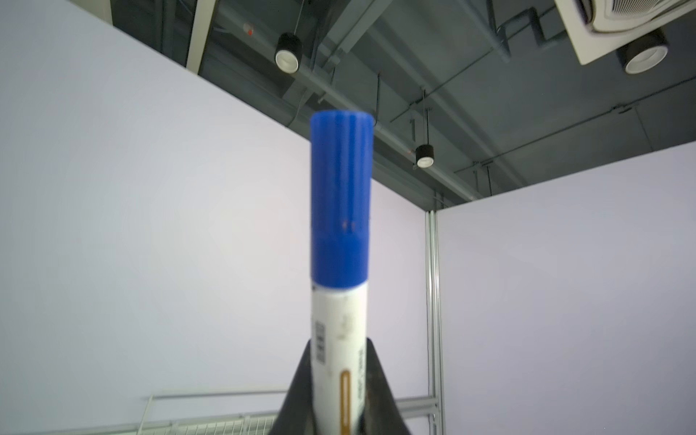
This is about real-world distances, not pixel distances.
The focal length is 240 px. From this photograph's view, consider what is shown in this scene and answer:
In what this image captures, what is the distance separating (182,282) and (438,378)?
2.435 feet

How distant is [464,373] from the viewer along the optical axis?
699 millimetres

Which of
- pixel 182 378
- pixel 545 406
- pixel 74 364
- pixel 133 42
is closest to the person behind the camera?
pixel 74 364

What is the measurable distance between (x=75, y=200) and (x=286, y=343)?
398 mm

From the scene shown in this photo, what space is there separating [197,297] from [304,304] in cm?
21.0

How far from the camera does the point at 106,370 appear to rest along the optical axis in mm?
327

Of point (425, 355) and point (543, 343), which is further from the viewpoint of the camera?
point (425, 355)

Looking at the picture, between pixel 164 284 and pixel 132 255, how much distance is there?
0.06m

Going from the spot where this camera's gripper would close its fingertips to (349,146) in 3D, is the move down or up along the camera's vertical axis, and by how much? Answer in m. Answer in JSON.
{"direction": "up", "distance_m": 0.063}

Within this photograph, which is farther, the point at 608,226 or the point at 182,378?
the point at 608,226

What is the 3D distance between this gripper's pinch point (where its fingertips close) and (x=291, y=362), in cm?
46.3

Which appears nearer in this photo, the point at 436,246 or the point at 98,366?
the point at 98,366

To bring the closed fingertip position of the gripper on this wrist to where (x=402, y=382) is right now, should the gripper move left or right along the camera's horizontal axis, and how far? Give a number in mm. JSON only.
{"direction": "right", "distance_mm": 170}

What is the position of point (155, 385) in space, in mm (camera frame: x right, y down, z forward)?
(-269, 232, 354)

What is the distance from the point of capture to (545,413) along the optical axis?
552 mm

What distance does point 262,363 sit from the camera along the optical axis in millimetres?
451

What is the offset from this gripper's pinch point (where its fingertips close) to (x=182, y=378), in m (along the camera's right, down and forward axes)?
(-0.243, 0.184, 0.280)

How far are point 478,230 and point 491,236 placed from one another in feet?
0.15

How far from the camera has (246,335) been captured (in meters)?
0.44

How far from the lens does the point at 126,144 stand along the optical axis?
0.39 metres

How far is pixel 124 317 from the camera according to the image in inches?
13.70

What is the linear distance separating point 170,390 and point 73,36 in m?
0.53

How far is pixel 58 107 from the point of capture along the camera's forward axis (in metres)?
0.35

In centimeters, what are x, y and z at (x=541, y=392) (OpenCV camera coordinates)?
(46.6, 38.8, 56.9)

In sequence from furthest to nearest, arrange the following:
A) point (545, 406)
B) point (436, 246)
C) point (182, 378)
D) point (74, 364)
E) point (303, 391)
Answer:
point (436, 246), point (545, 406), point (182, 378), point (74, 364), point (303, 391)

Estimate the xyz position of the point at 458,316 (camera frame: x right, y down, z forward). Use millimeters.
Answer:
(364, 298, 760)

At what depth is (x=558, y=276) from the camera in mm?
611
